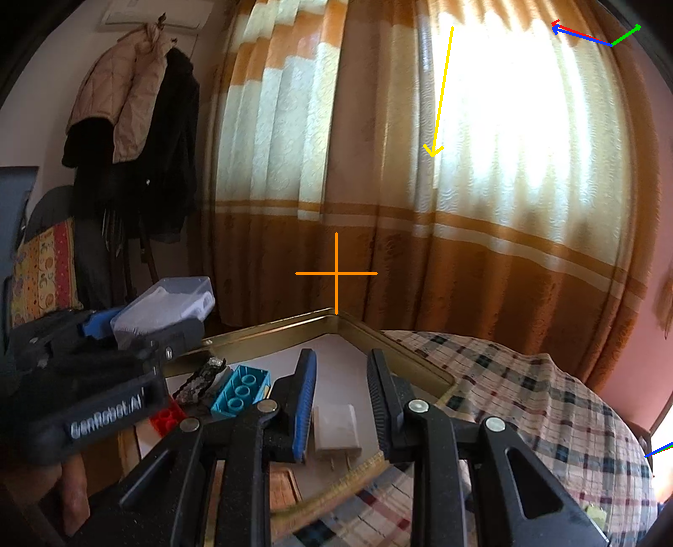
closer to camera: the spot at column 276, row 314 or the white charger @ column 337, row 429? the white charger @ column 337, row 429
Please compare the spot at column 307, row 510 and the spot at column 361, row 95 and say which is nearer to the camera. the spot at column 307, row 510
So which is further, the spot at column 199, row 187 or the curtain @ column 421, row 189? the spot at column 199, row 187
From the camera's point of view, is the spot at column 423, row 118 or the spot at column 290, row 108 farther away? the spot at column 290, row 108
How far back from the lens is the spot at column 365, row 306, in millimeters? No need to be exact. 810 mm
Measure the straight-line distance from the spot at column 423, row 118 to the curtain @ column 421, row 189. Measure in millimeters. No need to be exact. 207 mm
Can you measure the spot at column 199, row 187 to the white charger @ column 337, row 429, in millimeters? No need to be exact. 1544 mm
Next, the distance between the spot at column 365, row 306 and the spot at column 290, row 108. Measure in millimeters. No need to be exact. 821 mm
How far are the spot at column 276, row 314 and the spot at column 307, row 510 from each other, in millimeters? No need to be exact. 1031 mm
